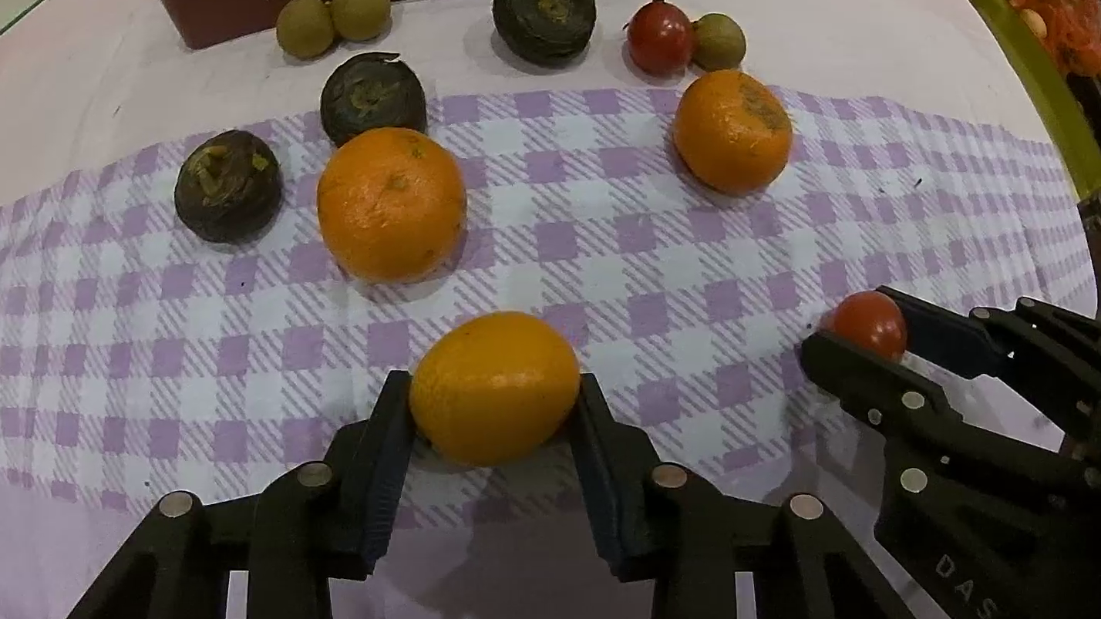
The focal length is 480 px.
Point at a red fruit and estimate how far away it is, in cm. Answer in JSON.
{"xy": [661, 29], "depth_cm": 15.2}
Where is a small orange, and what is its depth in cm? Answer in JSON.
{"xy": [493, 388], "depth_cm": 9.8}
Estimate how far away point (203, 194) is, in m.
0.125
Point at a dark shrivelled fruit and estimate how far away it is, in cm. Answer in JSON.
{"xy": [227, 190], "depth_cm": 12.7}
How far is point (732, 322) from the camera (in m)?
0.135
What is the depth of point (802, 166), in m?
0.154
